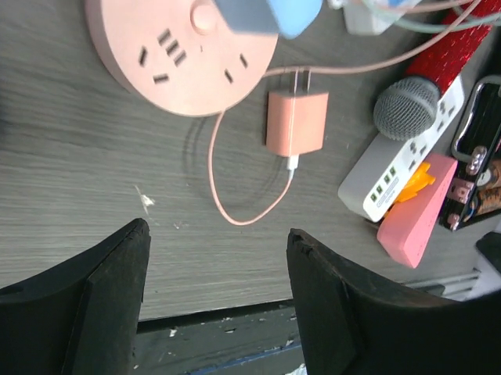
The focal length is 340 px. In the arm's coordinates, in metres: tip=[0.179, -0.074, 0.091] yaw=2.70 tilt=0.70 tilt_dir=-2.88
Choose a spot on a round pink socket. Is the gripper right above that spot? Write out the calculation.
Round pink socket: pixel (179, 51)
Going straight down, the gripper lands at: (145, 167)
Error right in the image ≈ 0.013 m
Error up in the image ≈ 0.070 m
Image right, in the arm's axes = (cos(yaw), sin(yaw)) = (cos(2.70), sin(2.70)) = (-0.904, 0.427)
Image up, in the arm's axes = (-sin(yaw), cos(yaw)) = (-0.427, -0.904)
Move = error right × image right + error up × image up = 0.013 × (-0.904, 0.427) + 0.070 × (-0.427, -0.904) = (-0.042, -0.058) m
New position = tip + move = (0.179, -0.074) + (-0.042, -0.058) = (0.137, -0.132) m
Length of the move = √((-0.042)² + (-0.058)²) = 0.072 m
Lined up (within 0.02 m)? 0.072 ≥ 0.02, so no
